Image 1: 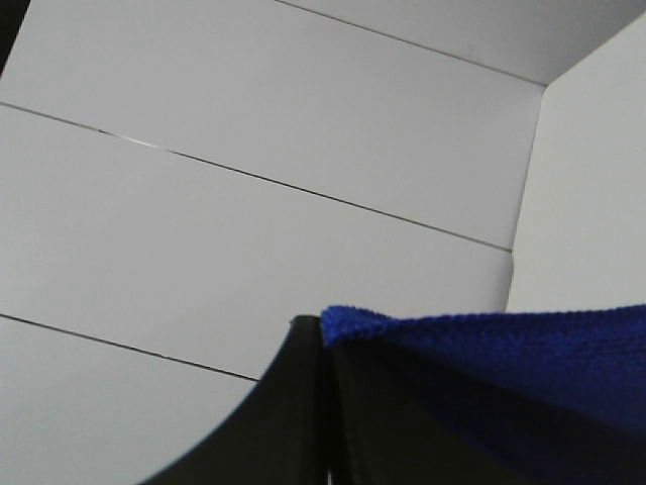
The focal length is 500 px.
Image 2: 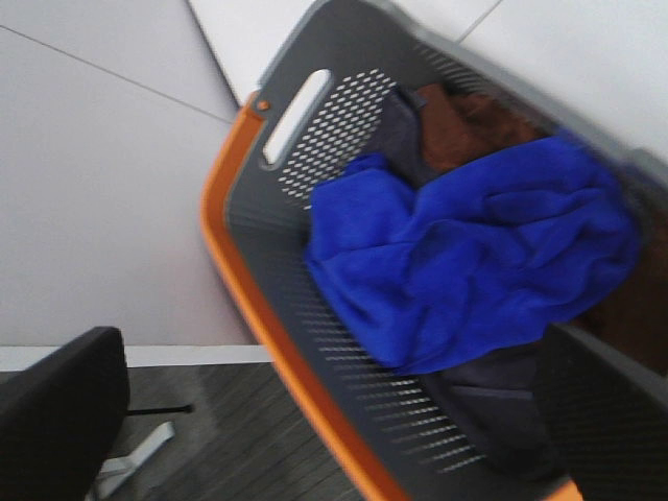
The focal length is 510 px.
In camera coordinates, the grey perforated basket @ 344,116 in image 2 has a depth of five hundred thirty-two millimetres.
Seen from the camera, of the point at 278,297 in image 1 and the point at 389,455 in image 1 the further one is the point at 278,297 in image 1.
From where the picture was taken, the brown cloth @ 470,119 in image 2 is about four hundred eighty-four millimetres away.
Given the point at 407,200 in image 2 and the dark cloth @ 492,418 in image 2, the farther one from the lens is the point at 407,200 in image 2.
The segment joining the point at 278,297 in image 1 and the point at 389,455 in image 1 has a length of nine hundred eighty-one millimetres.
